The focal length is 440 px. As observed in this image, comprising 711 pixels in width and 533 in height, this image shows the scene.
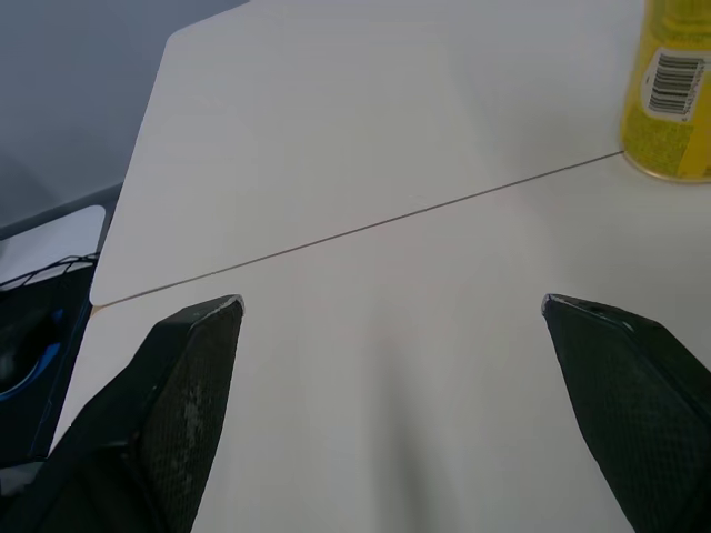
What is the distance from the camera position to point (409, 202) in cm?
25.4

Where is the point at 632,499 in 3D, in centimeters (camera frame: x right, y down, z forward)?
(4.4, 3.7, 6.8)

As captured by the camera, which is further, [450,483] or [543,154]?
[543,154]

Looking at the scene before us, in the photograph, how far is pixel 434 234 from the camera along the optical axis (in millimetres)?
242

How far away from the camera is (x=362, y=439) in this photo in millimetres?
185

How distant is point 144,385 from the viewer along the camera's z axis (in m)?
0.06

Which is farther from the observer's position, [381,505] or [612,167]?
[612,167]

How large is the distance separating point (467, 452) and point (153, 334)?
135mm

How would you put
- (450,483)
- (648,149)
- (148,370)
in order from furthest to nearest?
(648,149) > (450,483) > (148,370)

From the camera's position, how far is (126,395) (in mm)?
61

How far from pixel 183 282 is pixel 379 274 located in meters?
0.13

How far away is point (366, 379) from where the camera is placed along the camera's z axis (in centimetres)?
20.1

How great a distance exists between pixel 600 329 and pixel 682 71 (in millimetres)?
173

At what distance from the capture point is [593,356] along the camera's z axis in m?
0.08

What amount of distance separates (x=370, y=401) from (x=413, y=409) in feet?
0.07

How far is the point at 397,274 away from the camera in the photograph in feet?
0.76

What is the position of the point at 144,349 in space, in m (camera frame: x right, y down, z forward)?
(-0.034, 0.013, 0.070)

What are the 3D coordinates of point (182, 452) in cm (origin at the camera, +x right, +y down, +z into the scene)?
(-2.7, 2.8, 6.6)

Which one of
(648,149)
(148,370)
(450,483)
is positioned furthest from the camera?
(648,149)

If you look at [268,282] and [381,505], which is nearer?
[381,505]

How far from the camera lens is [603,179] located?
0.23m

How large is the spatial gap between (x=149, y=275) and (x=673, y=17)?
0.31 m

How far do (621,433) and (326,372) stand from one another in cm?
15.0
